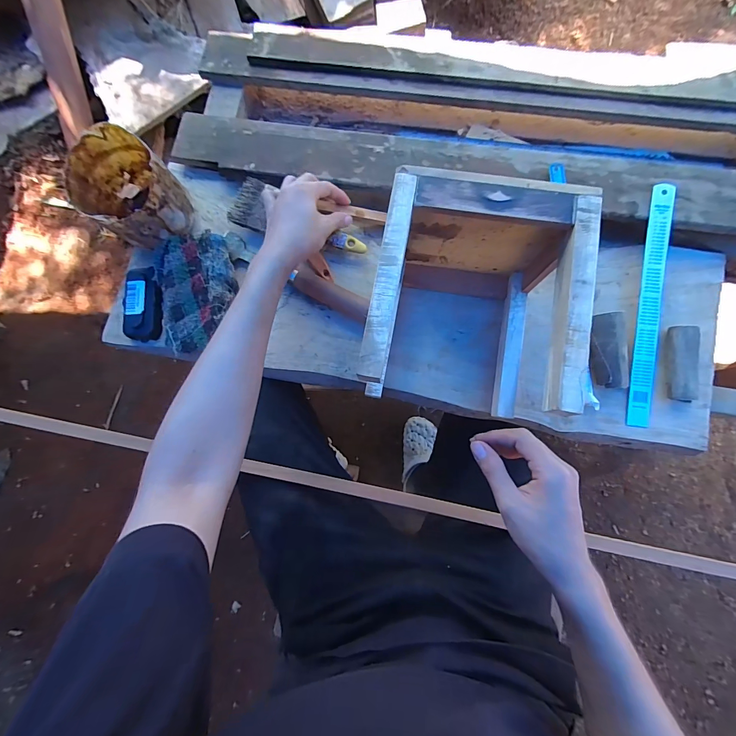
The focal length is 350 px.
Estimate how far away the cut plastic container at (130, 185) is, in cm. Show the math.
Endpoints: (69, 150), (192, 229)
Physical size ≈ 20.2 cm
Size in the image = √((192 - 69)² + (229 - 150)²) = 146 px
Depth = focal length · physical size / size in the image = 350 · 20.2 / 146 = 48.4 cm
